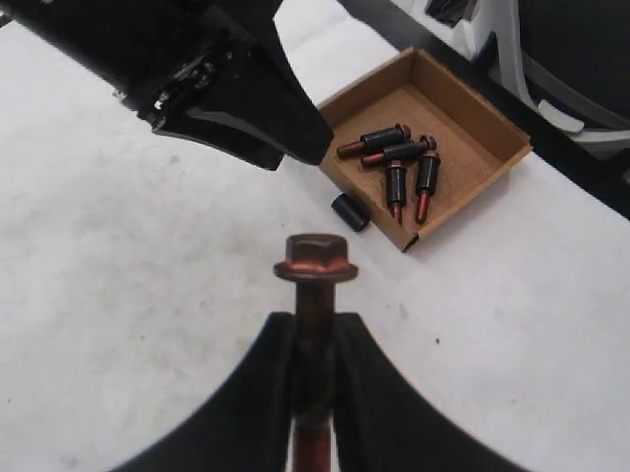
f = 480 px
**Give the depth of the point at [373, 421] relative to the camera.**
Roughly 73 mm.

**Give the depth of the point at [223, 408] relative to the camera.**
Roughly 75 mm.

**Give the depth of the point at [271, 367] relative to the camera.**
Roughly 89 mm.

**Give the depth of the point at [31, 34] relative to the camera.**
Roughly 497 mm.

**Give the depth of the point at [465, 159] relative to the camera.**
Roughly 474 mm.

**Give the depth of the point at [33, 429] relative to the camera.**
Roughly 340 mm.

